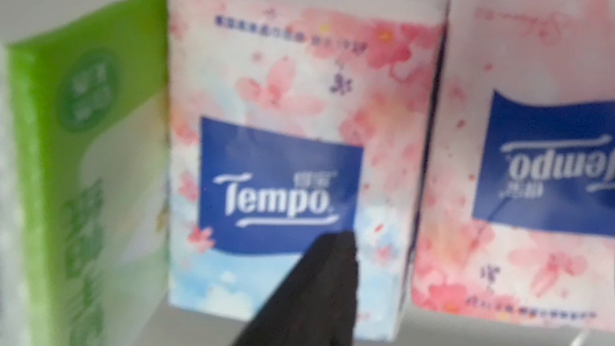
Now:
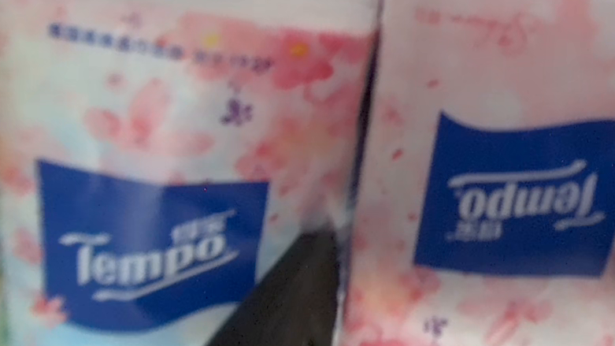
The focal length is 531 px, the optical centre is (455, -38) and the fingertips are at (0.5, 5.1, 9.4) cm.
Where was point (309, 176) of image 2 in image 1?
[393, 149]
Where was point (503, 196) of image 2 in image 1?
[544, 160]
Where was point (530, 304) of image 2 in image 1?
[568, 258]
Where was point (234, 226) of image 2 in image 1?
[336, 186]
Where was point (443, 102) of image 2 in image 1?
[496, 82]
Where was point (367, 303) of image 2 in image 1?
[435, 250]
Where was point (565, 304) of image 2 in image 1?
[597, 261]
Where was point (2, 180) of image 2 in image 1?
[175, 133]
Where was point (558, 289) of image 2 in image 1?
[591, 247]
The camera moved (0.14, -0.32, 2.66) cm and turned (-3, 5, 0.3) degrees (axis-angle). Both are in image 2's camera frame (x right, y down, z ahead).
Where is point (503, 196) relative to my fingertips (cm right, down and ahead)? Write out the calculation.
Same point in image 1: (544, 160)
Lens distortion: small
Without the rotation = (544, 160) rotated by (3, -5, -0.3) degrees = (497, 127)
Shift in y = 127 − 196 = -69 px
Pixels from centre = 127 − (-38) = 165 px
Depth = (focal length × move down − pixels from centre × move ahead) ÷ shift = (531 × (-0.32) − 165 × 2.66) ÷ (-69) = (-169.92 − 438.9) ÷ (-69) = -608.82 ÷ (-69) = 8.8 cm
Right of the camera ≈ 0.8 cm
Down from the camera ≈ 3.6 cm
From the fingertips = (right, down, depth) − fingertips = (0.8, 3.6, 8.8) − (0.5, 5.1, 9.4) = (0.3, -1.5, -0.6) cm
Would closing now pinch that exact spot? maybe
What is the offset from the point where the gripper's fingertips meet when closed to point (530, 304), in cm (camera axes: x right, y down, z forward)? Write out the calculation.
Same point in image 1: (568, 258)
Lens distortion: small
Without the rotation = (568, 258) rotated by (3, -5, -0.3) degrees = (519, 218)
Shift in y = 218 − 304 = -86 px
Pixels from centre = 218 − (-38) = 256 px
Depth = (focal length × move down − pixels from centre × move ahead) ÷ shift = (531 × (-0.32) − 256 × 2.66) ÷ (-86) = (-169.92 − 680.96) ÷ (-86) = -850.88 ÷ (-86) = 9.9 cm
Right of the camera ≈ 1.4 cm
Down from the camera ≈ 6.0 cm
From the fingertips = (right, down, depth) − fingertips = (1.4, 6.0, 9.9) − (0.5, 5.1, 9.4) = (0.9, 0.9, 0.5) cm
Would closing now pinch that exact spot? yes
